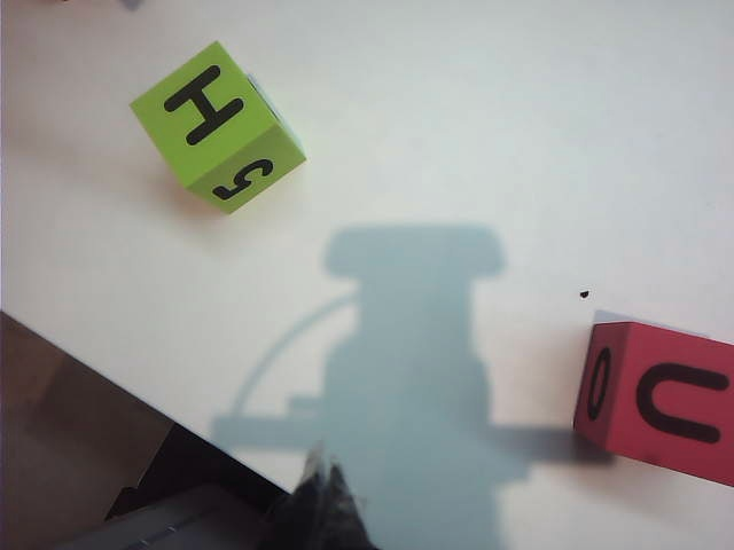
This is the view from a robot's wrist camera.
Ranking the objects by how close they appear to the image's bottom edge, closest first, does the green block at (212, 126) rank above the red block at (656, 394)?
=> no
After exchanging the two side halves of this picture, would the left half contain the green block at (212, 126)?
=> no
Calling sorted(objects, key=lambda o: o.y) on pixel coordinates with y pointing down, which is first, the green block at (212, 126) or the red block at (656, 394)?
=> the green block
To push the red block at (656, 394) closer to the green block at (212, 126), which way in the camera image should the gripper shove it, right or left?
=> left
